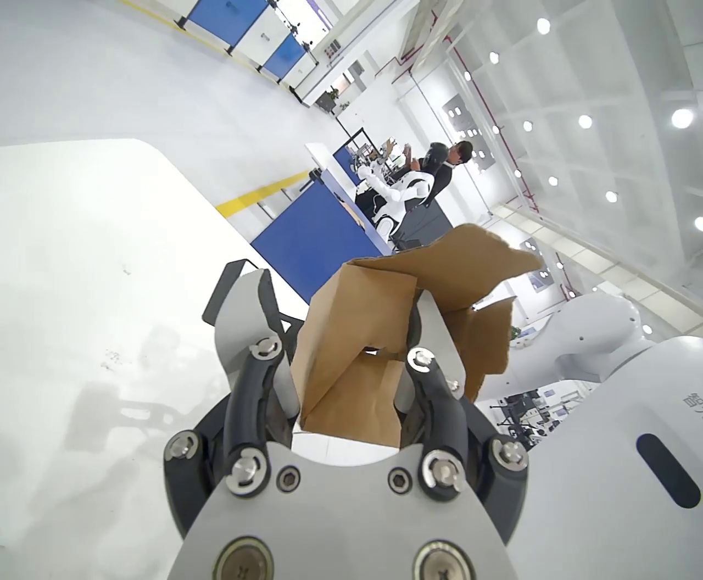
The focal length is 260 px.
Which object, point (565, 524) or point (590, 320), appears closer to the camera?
point (565, 524)

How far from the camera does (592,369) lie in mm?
376

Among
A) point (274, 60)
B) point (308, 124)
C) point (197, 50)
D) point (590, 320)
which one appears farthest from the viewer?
point (308, 124)

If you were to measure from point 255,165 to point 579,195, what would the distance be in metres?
6.23

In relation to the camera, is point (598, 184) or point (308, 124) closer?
point (598, 184)

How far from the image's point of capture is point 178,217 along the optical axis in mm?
503

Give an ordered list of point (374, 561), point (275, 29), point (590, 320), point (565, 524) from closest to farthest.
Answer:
point (374, 561), point (565, 524), point (590, 320), point (275, 29)

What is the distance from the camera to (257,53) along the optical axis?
428.9 cm

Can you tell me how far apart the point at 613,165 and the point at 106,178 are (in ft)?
20.51

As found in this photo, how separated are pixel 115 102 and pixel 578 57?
18.135ft

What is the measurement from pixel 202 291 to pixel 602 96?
18.688 ft

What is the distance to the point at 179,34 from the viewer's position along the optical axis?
2.92 meters

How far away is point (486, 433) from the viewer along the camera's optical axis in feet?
0.25

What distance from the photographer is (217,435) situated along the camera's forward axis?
75mm

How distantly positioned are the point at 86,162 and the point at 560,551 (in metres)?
0.82

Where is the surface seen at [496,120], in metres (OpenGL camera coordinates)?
(3.594, 4.148, -5.872)

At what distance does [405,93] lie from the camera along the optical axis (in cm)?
614.7

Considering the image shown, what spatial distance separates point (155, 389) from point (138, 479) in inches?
3.93

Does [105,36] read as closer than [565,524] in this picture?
No

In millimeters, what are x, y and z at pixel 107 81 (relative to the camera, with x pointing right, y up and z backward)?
(-1550, 1429, -1557)

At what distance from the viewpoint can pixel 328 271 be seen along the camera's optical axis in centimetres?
123.8

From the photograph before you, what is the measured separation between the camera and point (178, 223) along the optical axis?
498 millimetres

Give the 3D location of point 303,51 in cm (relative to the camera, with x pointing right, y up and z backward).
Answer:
(-75.7, 486.3, -492.9)
